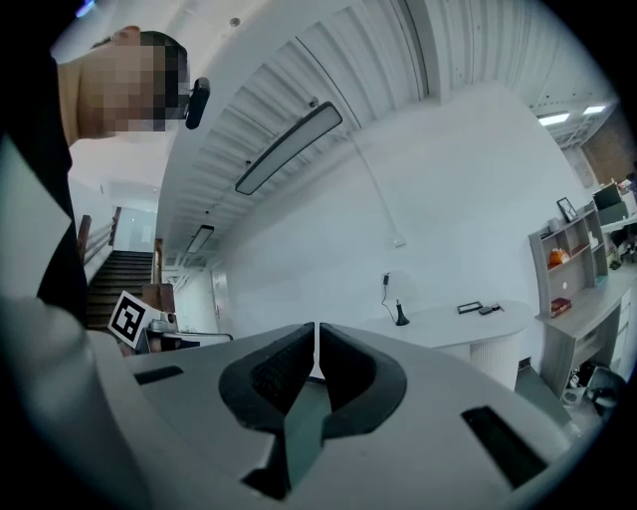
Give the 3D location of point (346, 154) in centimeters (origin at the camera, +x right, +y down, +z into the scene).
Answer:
(30.2, -107.0, 146.2)

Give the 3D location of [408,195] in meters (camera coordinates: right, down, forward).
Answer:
(0.750, -0.478, 1.110)

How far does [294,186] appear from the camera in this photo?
6.200ft

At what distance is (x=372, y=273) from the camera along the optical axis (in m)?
1.26

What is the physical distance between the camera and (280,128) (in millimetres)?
1215

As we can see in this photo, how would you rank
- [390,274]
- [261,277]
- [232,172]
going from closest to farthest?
[390,274] < [232,172] < [261,277]

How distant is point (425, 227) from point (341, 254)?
77.2 centimetres

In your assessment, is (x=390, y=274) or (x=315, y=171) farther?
(x=315, y=171)

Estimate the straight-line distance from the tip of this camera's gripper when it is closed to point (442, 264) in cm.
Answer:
125.1

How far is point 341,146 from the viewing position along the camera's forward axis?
1501 mm

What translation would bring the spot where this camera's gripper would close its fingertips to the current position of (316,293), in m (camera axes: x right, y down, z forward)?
(-0.028, 0.387, 1.485)

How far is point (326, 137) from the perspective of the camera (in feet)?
4.75

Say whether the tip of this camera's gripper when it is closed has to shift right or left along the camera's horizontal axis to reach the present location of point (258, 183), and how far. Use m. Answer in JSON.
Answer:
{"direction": "left", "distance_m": 0.623}

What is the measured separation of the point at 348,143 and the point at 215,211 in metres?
2.28

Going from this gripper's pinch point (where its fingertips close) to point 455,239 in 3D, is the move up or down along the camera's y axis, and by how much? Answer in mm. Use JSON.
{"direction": "up", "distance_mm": 151}

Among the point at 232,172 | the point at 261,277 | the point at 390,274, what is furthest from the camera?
the point at 261,277

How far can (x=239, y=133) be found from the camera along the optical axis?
3.734 ft

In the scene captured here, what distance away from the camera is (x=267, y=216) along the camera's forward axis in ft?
7.16

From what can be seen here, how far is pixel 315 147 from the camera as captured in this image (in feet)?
5.13

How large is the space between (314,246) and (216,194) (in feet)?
5.37

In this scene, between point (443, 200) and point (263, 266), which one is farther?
point (263, 266)

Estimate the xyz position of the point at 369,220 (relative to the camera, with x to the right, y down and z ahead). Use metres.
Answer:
(0.456, -0.289, 1.301)

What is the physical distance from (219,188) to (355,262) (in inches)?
79.41

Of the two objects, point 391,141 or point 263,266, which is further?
point 263,266

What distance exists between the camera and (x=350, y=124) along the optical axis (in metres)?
1.31

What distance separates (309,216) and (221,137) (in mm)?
1255

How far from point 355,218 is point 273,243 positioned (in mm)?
1218
